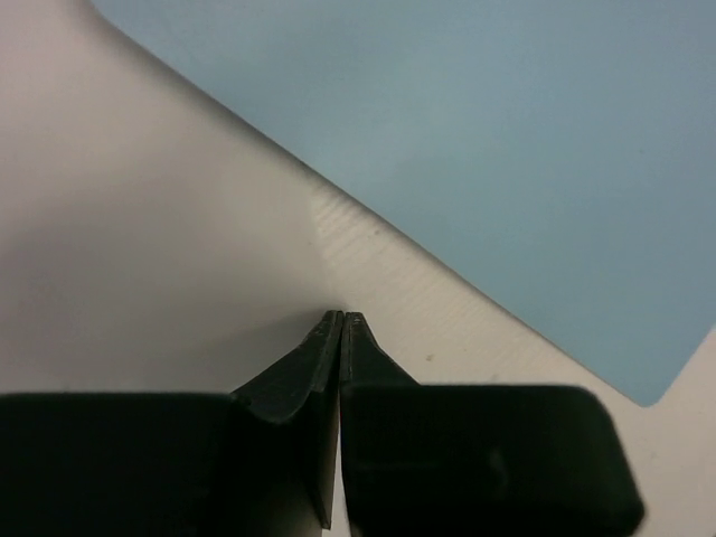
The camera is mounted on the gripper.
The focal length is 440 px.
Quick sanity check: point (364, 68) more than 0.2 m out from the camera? no
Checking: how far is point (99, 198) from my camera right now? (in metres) 0.11
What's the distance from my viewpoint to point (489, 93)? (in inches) 6
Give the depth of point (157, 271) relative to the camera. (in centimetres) 13
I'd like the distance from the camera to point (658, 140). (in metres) 0.18
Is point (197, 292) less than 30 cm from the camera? yes
